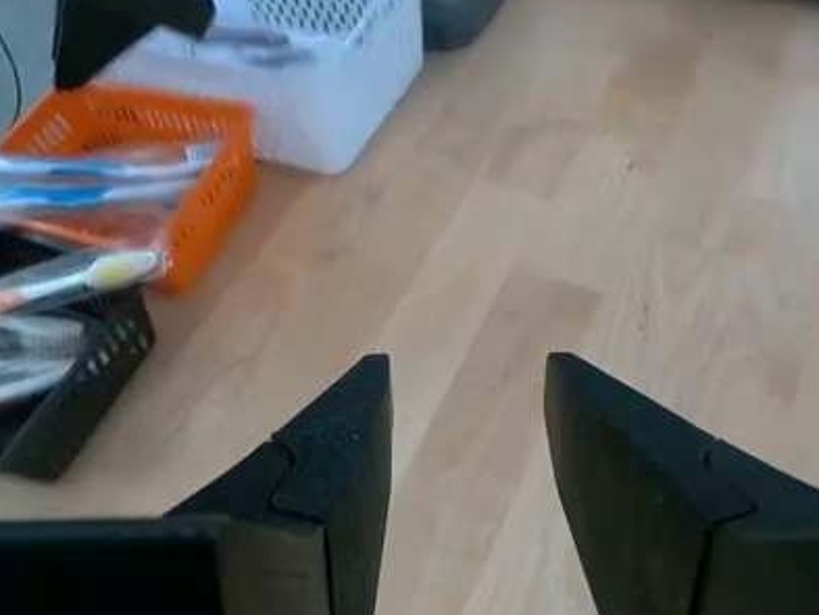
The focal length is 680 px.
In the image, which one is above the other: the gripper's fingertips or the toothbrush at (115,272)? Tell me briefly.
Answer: The toothbrush at (115,272) appears above the gripper's fingertips in the image.
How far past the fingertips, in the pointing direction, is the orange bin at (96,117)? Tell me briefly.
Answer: 0.352 m forward.
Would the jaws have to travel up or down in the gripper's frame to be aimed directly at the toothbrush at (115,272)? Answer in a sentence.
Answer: Shift down.
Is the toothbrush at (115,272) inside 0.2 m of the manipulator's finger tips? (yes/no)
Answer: No
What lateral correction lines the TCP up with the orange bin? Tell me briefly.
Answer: 0.213 m to the left.
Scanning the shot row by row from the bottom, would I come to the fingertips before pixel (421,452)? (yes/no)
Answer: No.
